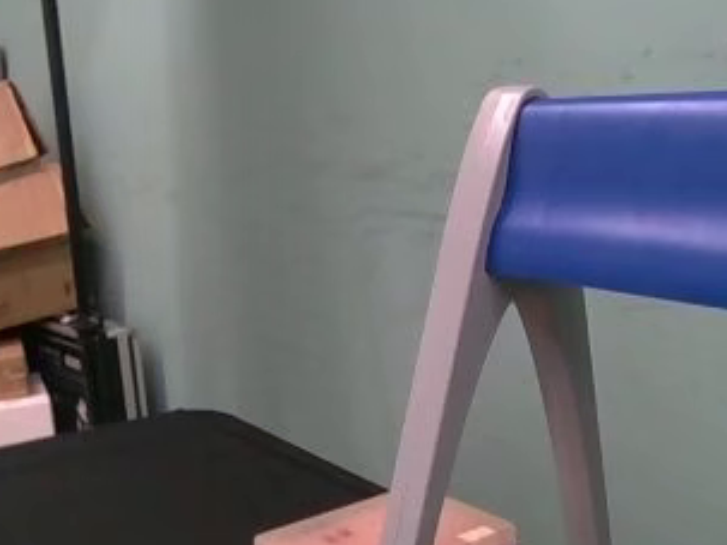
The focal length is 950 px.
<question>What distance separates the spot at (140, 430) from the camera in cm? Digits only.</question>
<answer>84.1</answer>
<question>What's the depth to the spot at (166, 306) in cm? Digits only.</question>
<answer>174.5</answer>
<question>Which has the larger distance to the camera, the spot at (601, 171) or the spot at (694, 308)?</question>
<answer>spot at (694, 308)</answer>
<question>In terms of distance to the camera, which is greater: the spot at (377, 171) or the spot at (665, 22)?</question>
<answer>spot at (377, 171)</answer>
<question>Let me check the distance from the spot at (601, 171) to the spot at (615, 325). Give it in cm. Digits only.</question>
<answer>53.0</answer>
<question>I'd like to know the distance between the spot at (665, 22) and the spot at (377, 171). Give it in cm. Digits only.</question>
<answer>42.5</answer>
